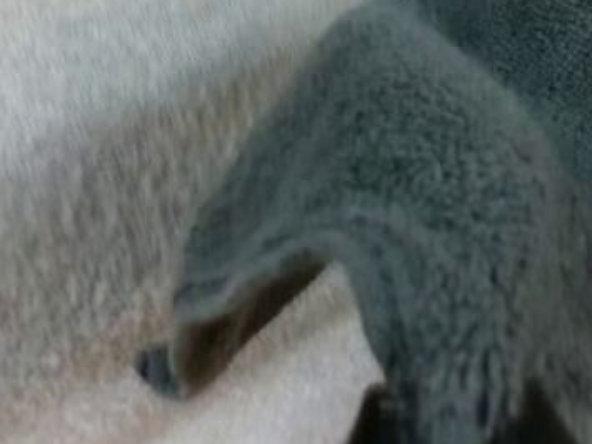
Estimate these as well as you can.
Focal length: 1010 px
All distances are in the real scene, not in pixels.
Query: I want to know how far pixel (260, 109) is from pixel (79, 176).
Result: 3 in
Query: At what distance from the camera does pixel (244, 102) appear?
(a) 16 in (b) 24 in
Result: (a) 16 in
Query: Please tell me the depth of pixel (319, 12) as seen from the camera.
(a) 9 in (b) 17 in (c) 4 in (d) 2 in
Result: (b) 17 in
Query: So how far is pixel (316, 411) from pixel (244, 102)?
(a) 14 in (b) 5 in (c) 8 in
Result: (b) 5 in
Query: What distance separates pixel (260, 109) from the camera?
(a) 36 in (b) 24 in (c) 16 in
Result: (c) 16 in
